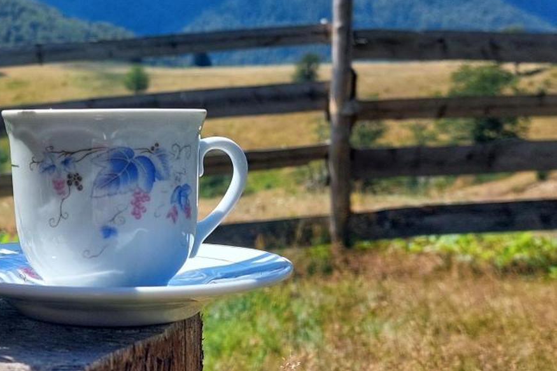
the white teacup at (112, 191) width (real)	9 centimeters
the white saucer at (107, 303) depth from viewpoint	62 centimeters
